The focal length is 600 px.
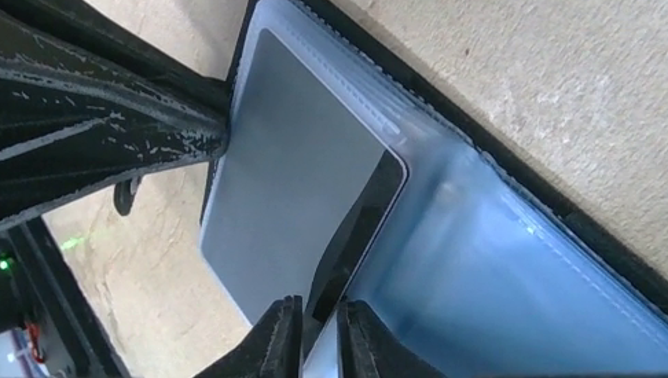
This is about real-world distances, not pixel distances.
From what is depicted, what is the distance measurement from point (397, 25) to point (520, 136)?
0.038 m

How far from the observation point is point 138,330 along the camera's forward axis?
12.11 inches

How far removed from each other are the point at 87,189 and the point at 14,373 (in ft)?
1.467

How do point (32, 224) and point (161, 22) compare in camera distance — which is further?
point (32, 224)

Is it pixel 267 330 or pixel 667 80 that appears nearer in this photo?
pixel 667 80

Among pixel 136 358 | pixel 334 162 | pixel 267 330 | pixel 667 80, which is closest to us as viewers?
pixel 667 80

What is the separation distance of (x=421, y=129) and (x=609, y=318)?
0.162ft

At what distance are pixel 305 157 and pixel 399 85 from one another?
0.029 meters

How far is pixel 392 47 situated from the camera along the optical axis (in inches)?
5.29

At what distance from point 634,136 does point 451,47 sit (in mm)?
40

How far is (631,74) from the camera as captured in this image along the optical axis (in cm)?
9.9

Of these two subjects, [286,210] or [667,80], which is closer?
[667,80]

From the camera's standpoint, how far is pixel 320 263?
0.493 ft

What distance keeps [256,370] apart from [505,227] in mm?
55

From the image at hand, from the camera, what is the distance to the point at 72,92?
0.134m

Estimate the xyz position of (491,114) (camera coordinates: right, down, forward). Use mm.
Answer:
(32, -15, 120)

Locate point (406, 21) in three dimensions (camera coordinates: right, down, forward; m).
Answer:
(0.016, -0.037, 0.130)

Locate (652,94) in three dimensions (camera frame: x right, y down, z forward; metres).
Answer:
(0.052, -0.015, 0.097)

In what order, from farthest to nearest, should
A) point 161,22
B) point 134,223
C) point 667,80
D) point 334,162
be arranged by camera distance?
1. point 134,223
2. point 161,22
3. point 334,162
4. point 667,80

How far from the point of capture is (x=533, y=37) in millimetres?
109

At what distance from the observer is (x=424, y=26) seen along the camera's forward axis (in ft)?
0.415

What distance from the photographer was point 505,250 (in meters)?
0.118

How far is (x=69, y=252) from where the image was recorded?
1.207 ft
